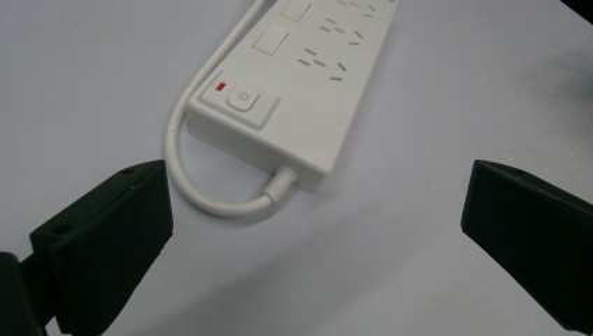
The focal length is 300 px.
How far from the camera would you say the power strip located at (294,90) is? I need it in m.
0.184 meters.
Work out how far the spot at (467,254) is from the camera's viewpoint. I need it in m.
0.185 meters.
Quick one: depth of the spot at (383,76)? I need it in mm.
248 millimeters.
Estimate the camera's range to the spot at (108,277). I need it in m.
0.064 meters.
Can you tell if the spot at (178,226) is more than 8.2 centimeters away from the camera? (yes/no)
Yes.
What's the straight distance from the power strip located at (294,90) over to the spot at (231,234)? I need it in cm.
9.2 centimeters.
